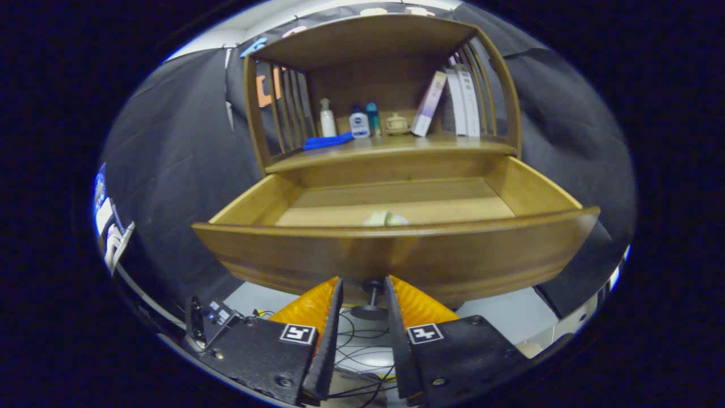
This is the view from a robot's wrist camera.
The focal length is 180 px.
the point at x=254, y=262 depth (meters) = 0.17
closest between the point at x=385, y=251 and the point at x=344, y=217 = point at x=385, y=251
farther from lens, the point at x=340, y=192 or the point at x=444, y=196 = point at x=340, y=192
